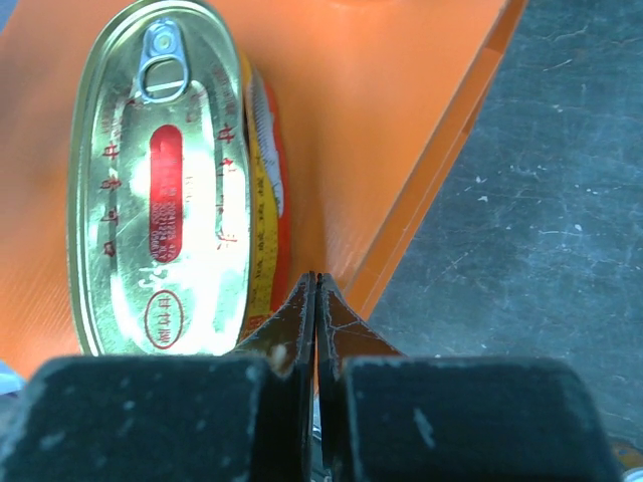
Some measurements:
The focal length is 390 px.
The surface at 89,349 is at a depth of 137 millimetres.
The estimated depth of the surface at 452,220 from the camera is 490 millimetres.
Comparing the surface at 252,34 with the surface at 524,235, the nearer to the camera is the surface at 252,34.
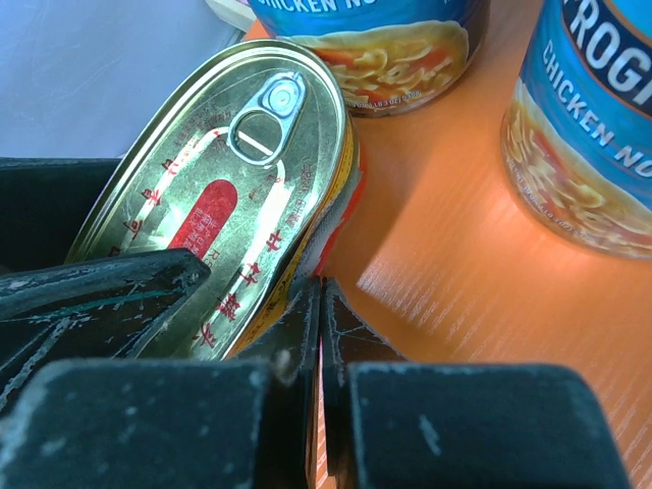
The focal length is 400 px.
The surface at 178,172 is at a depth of 134 millimetres.
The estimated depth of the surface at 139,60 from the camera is 565 millimetres.
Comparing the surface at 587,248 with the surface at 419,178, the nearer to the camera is the surface at 587,248.
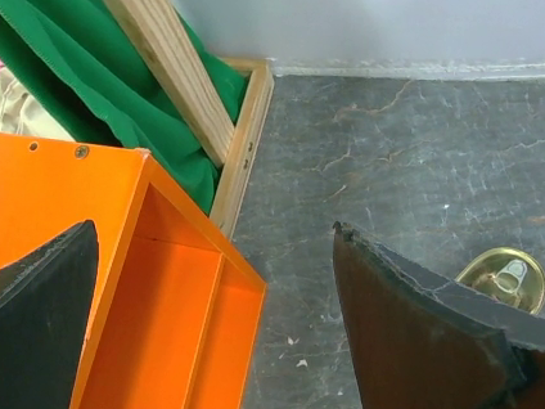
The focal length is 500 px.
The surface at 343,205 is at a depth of 585 millimetres.
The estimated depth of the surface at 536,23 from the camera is 531 millimetres.
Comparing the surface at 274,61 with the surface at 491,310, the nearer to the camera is the surface at 491,310.
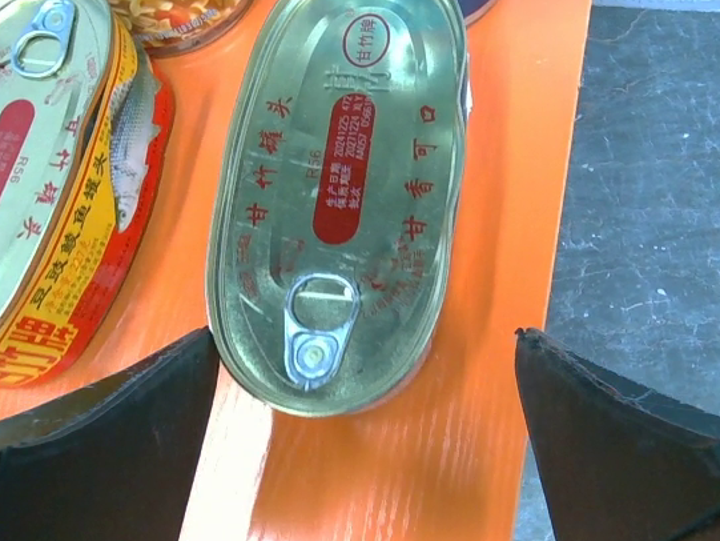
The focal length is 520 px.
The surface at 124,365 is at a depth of 188 millimetres.
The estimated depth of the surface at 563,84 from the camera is 195 millimetres.
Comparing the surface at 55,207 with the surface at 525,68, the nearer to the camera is the surface at 55,207.
